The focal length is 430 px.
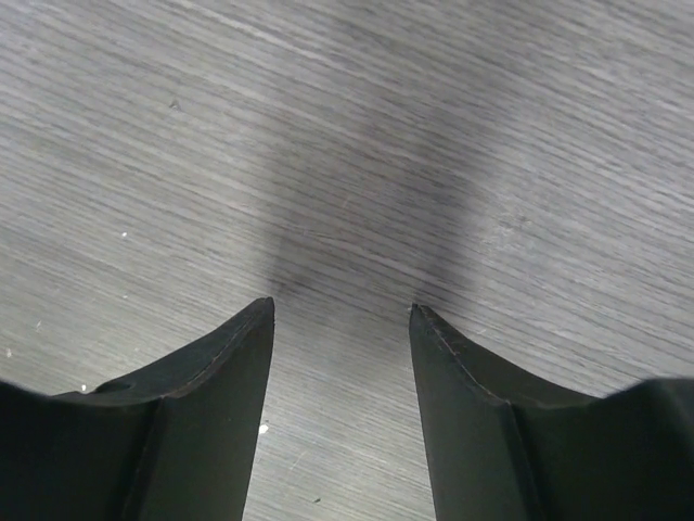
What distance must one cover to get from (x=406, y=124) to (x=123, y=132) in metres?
0.093

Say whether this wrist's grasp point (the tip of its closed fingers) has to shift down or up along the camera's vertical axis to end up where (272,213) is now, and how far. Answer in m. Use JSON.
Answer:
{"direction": "up", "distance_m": 0.034}

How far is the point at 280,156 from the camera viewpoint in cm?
13.6

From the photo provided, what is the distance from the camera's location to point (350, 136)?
131mm

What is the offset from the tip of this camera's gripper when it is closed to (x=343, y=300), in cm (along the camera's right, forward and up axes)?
(0.1, 0.2, 0.4)

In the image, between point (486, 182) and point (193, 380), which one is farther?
point (486, 182)

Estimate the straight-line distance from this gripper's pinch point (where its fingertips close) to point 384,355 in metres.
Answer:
0.025

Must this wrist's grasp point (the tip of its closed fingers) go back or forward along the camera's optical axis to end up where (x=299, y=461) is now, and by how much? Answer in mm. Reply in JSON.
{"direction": "forward", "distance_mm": 33}

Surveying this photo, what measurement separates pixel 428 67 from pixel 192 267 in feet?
0.342

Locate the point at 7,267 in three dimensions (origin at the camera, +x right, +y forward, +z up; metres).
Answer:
(-0.134, 0.164, -0.003)

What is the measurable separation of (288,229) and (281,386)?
0.215ft

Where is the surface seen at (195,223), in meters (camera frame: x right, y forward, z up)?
(-0.053, 0.148, 0.013)

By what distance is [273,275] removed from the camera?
15.2cm

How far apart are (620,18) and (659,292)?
84mm

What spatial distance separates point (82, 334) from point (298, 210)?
0.107m

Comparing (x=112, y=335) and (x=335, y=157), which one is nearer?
(x=335, y=157)

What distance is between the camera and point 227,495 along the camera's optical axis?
0.311ft

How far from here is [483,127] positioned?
0.413 ft

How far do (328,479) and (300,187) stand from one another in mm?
127

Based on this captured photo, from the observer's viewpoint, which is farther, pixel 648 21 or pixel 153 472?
pixel 648 21

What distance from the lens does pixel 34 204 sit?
15.3 centimetres

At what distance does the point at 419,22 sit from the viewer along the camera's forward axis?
11.8 centimetres

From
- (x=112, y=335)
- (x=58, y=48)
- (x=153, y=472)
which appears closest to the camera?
(x=153, y=472)

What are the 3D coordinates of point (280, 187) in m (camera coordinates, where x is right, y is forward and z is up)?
(-0.022, 0.140, 0.024)

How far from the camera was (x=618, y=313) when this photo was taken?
141mm

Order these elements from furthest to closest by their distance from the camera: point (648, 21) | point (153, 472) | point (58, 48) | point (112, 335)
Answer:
point (112, 335) > point (58, 48) > point (648, 21) > point (153, 472)

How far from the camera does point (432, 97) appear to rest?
0.409ft
